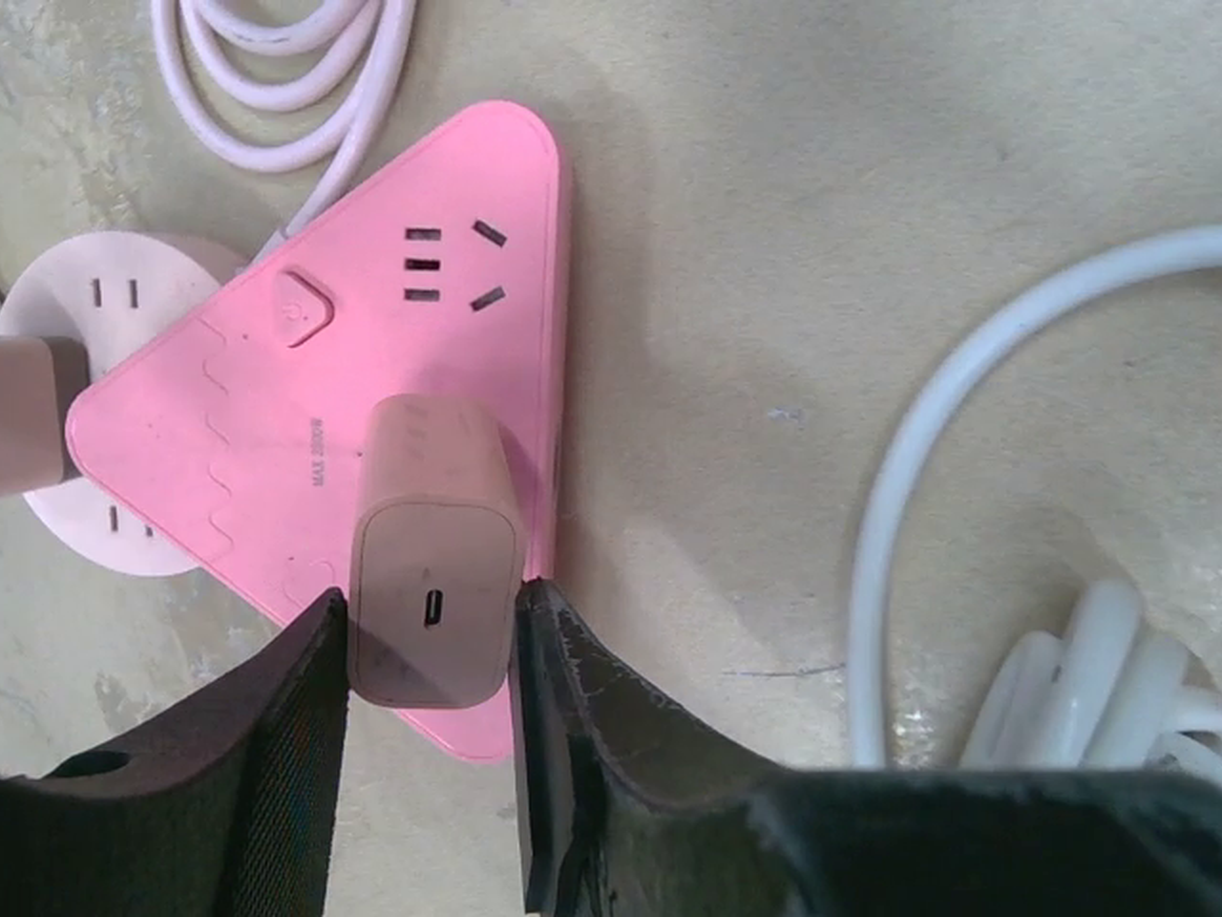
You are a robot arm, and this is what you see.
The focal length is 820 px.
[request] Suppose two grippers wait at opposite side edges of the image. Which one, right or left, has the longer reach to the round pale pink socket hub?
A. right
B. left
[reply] A
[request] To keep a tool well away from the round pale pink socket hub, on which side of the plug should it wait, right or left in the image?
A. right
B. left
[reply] A
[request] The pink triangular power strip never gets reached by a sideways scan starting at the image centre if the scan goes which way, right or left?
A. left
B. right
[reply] B
